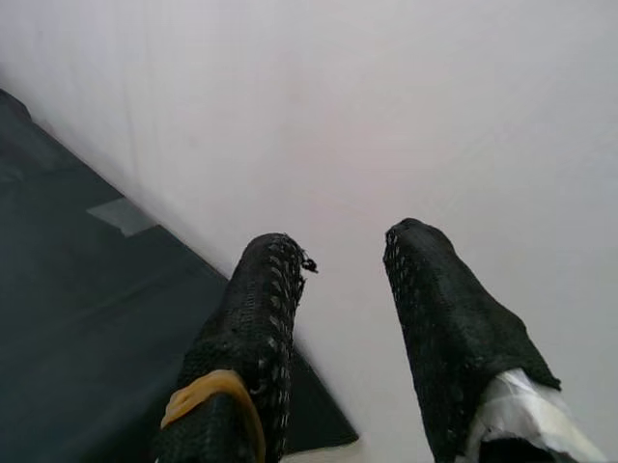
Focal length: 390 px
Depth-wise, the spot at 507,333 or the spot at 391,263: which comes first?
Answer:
spot at 507,333
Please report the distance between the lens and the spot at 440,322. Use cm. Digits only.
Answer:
6.5
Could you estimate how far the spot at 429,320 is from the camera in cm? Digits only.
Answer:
6.9
